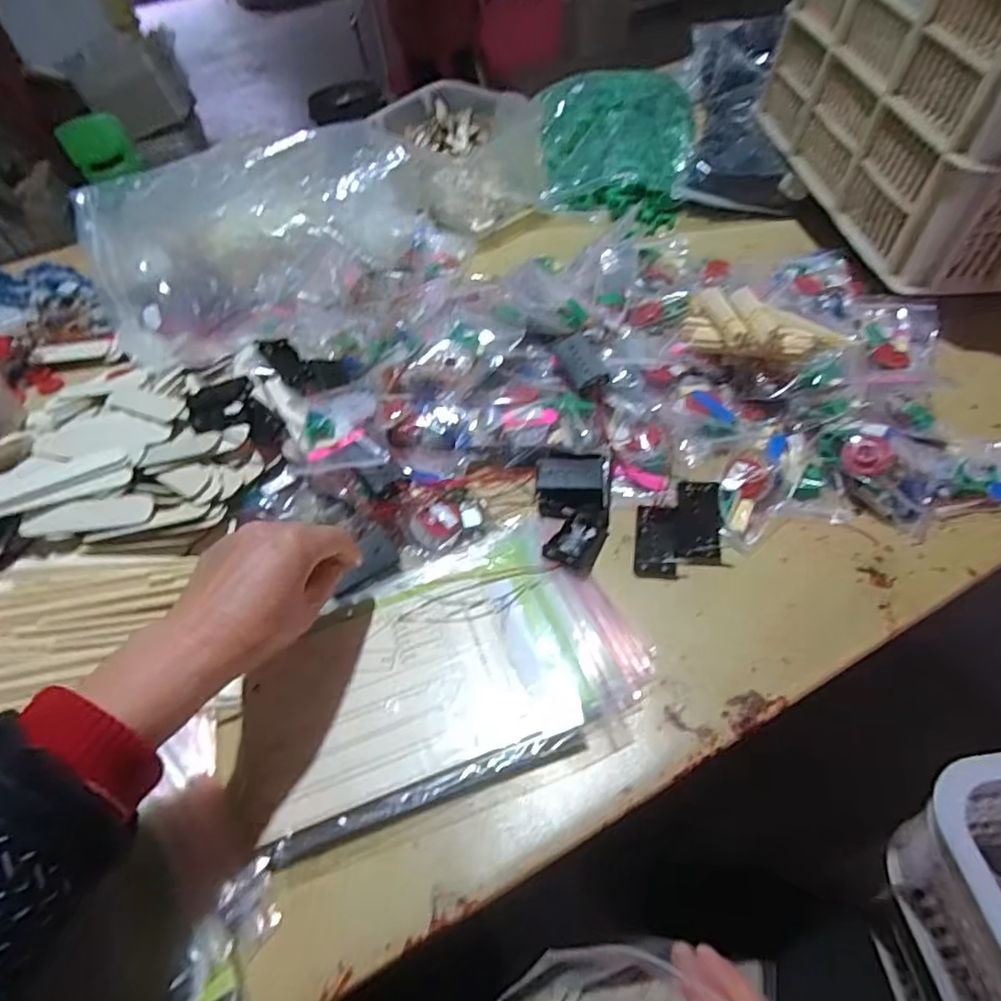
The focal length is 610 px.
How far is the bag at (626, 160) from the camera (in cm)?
90.4
